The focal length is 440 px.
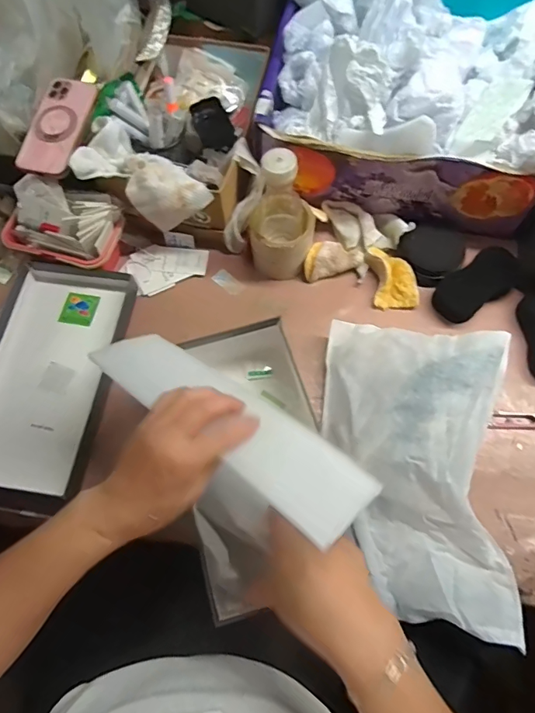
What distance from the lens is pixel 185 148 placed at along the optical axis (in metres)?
0.663

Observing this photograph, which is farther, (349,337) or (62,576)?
(349,337)

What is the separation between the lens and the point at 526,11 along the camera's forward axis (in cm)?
57.7

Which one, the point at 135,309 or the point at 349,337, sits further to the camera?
the point at 135,309

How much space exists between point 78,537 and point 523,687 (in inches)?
39.82

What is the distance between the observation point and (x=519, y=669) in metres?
0.900

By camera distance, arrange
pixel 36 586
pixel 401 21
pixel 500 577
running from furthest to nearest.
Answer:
pixel 401 21 → pixel 500 577 → pixel 36 586

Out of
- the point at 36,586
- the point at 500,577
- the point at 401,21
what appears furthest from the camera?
the point at 401,21

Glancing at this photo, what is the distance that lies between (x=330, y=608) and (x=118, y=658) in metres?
0.272

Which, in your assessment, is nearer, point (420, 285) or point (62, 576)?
point (62, 576)

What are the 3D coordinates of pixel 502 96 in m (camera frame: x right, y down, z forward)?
(0.298, -0.329, 0.552)

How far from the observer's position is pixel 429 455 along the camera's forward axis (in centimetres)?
47.2

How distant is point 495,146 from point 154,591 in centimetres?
69.4

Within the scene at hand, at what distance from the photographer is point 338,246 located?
24.49 inches

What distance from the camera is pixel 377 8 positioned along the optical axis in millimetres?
552

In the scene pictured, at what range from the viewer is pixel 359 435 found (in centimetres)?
50.7

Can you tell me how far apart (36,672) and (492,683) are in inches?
38.04

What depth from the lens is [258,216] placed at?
0.607 m

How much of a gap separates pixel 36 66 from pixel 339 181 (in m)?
0.426

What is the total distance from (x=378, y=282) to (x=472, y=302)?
0.137 meters

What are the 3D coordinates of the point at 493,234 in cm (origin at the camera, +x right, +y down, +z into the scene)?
(32.8, -17.7, 63.3)

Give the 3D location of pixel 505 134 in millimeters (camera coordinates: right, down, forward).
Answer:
(314, -293, 574)

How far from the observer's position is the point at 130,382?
47.3 centimetres
